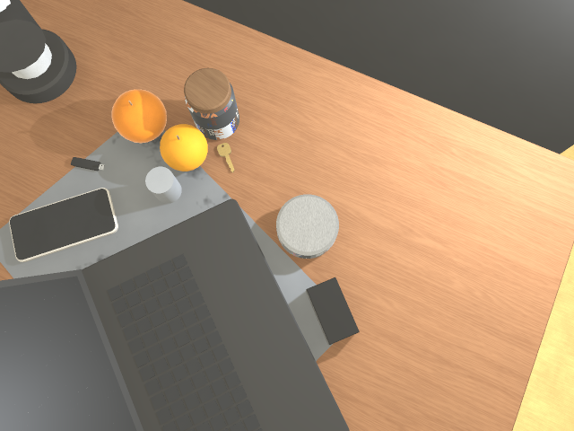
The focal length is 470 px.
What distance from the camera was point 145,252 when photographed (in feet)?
2.133

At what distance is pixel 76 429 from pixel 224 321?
20.6 centimetres

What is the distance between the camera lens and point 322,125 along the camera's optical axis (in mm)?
710

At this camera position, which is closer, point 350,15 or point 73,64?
point 73,64

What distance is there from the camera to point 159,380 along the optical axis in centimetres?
60.8

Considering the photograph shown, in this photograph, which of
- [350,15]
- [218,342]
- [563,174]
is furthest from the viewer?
[350,15]

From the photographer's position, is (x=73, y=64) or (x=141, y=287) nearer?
(x=141, y=287)

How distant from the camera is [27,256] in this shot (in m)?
0.654

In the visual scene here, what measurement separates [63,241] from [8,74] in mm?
266

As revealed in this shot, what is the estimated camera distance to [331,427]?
1.943ft

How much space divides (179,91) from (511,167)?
0.508 meters

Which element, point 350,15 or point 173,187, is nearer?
point 173,187

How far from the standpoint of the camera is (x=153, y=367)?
612mm

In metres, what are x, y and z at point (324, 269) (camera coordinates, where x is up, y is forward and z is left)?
(-0.075, 0.655, -0.052)

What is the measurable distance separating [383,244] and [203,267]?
0.252 meters

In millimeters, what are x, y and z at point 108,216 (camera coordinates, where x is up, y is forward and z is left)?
(-2, 667, 251)

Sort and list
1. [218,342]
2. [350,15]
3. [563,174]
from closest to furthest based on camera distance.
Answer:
[218,342]
[563,174]
[350,15]

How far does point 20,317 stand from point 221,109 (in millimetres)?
349

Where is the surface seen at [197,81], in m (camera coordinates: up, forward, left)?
(0.176, 0.621, 0.117)

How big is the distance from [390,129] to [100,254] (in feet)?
1.499

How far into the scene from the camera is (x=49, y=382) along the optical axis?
53.4cm

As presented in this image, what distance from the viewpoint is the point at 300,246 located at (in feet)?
2.061

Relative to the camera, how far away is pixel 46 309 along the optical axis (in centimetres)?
57.6
